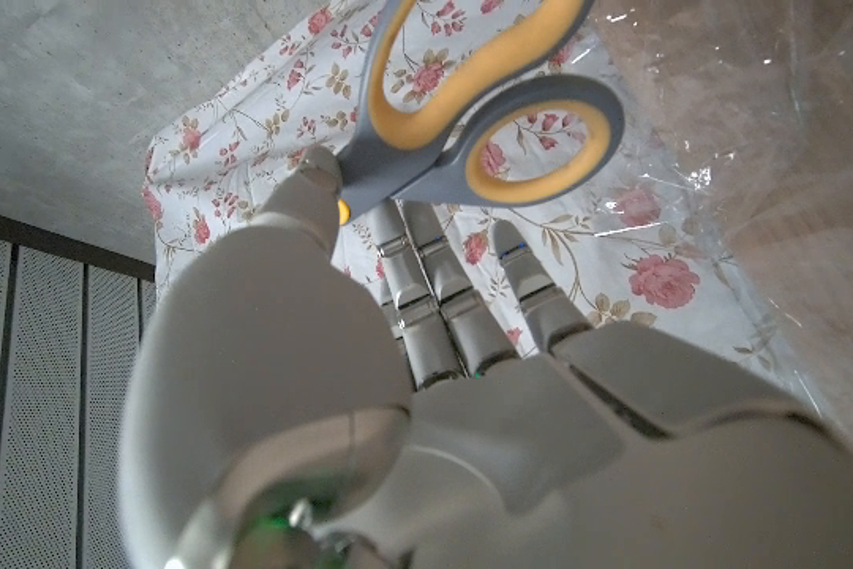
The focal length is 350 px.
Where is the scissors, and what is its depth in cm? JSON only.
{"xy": [398, 165], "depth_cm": 12.7}
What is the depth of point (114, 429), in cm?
120.9
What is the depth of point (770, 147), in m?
0.273
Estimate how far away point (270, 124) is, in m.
0.742
